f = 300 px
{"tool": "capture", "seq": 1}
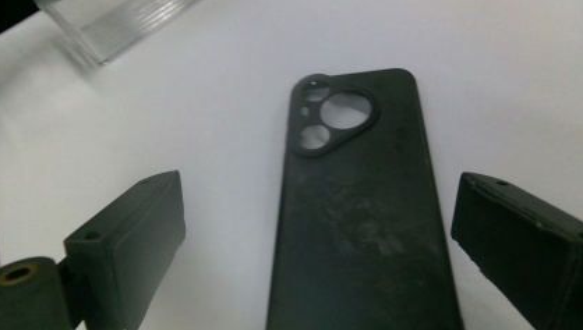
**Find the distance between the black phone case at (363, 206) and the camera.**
5.9 inches

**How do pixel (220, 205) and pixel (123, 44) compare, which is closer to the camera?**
pixel (220, 205)

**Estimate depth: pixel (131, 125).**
9.2 inches

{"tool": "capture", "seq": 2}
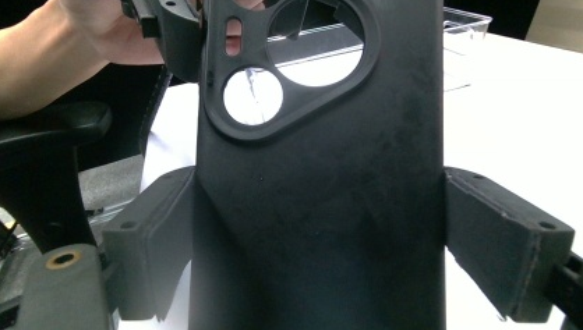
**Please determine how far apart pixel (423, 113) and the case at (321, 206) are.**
1.5 inches

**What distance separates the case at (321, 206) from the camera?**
3.2 inches

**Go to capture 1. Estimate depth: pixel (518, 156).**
5.9 inches

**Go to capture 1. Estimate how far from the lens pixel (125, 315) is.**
2.5 inches

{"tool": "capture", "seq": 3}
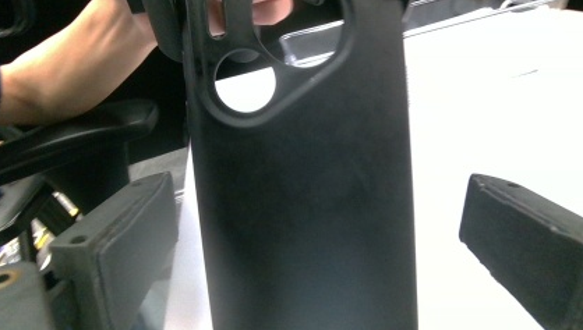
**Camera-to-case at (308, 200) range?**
3.3 inches

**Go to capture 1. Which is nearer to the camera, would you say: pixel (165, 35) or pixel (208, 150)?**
pixel (208, 150)

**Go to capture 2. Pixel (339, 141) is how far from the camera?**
3.2 inches

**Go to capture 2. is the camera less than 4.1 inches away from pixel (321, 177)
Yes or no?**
yes

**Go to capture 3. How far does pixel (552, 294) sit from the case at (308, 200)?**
2.6 inches

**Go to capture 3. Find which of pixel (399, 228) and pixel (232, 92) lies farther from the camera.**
pixel (232, 92)

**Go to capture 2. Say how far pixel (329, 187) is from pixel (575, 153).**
10.4 inches

